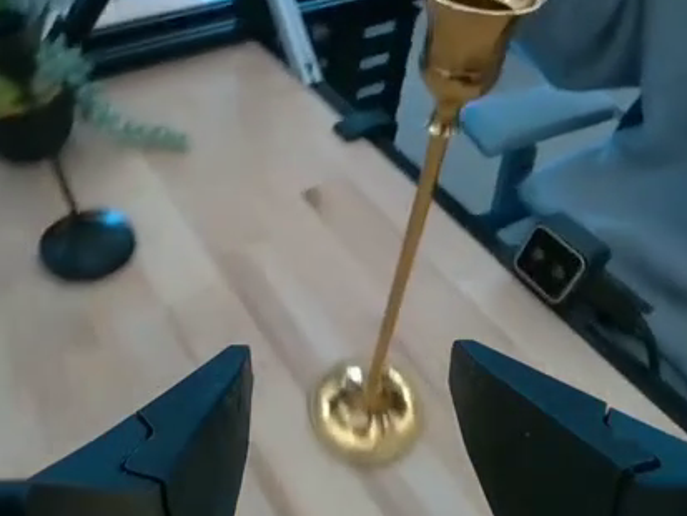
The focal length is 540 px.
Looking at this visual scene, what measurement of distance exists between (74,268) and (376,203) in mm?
239

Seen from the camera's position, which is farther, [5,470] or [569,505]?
[5,470]

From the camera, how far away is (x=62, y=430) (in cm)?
29.5

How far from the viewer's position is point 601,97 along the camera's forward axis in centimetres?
78.6

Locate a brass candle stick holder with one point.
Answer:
(373, 411)

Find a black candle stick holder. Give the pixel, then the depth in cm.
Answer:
(85,240), 37.4 cm

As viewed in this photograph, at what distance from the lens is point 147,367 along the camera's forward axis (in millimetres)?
328

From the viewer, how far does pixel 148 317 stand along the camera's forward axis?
35.3 cm

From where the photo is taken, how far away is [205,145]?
19.04 inches

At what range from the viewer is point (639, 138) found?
67.3 centimetres

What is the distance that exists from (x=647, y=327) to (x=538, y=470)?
0.327 m

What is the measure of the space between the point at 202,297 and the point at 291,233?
0.089m

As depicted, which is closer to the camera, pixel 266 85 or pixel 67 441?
pixel 67 441

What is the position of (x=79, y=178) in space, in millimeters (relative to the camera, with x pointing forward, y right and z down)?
(437, -223, -67)

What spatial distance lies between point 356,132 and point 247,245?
17.0 centimetres

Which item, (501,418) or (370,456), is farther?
(370,456)

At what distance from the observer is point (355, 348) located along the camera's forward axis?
13.94 inches

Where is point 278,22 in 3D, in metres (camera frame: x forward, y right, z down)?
(0.572, -0.070, -0.251)

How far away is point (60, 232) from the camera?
1.239 feet
